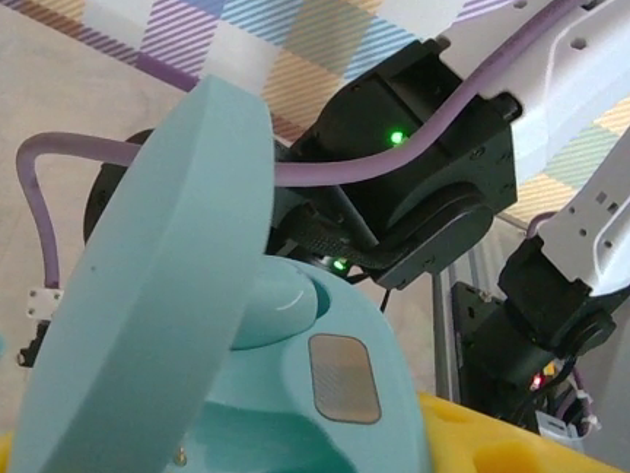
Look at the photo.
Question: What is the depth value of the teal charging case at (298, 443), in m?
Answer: 0.070 meters

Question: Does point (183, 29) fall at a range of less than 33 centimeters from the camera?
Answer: No

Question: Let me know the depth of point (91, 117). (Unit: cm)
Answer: 57.2 centimeters

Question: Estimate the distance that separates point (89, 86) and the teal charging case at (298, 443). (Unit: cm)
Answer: 62.7 centimeters

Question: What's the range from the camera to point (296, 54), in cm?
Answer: 73.3 centimeters

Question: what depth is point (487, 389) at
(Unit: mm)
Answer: 525 millimeters

